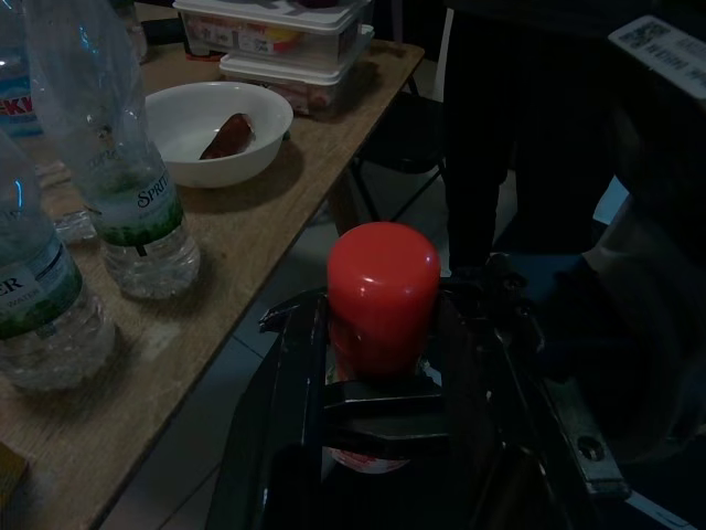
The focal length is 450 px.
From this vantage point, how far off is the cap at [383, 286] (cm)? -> 9.8
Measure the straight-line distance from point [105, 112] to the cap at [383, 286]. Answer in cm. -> 20.0
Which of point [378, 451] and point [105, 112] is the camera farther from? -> point [105, 112]
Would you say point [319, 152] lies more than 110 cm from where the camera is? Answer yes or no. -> No.
